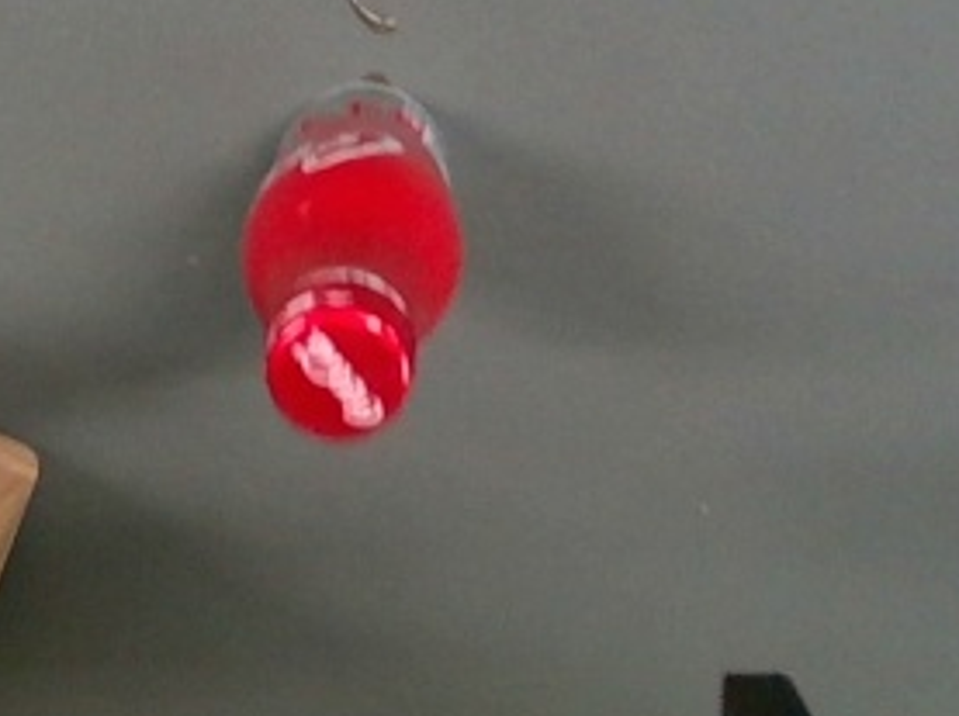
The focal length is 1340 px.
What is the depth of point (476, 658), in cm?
46.9
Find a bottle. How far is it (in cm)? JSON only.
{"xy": [354, 243], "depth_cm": 27.9}
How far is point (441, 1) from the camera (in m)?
0.41
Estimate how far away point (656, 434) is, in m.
0.45
